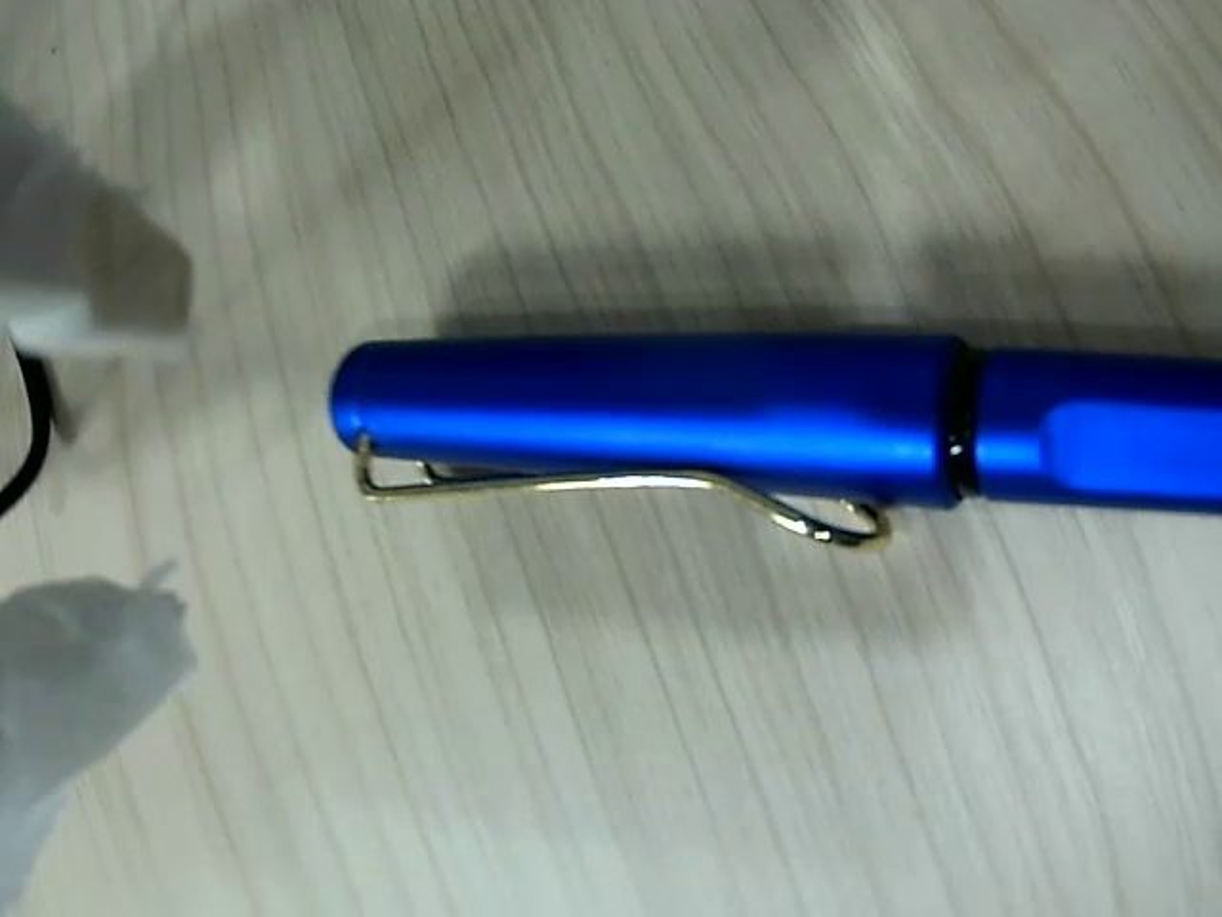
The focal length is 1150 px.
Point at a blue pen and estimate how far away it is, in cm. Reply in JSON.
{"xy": [871, 421], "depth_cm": 8.4}
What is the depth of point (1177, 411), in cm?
7.4
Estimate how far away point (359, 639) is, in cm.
11.8
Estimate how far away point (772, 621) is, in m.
0.097
